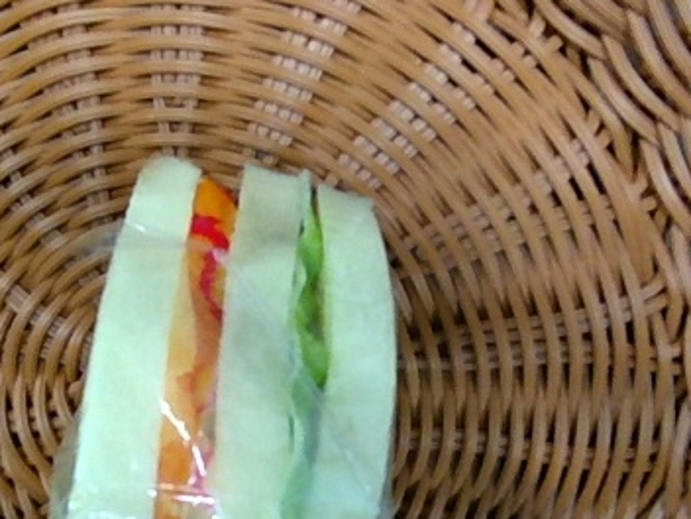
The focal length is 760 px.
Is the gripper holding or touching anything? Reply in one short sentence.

No gripper is visible in the photo, so I can't tell.

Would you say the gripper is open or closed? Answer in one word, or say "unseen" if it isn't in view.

Unseen

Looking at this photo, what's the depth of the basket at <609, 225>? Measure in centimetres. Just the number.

16.2

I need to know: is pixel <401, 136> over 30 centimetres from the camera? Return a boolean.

False

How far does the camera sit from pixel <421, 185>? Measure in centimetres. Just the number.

16.5

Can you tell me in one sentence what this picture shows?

A sandwich in clear plastic wrap, with orange-red and green fillings between slices of pale bread, lies in a brown woven wicker basket.

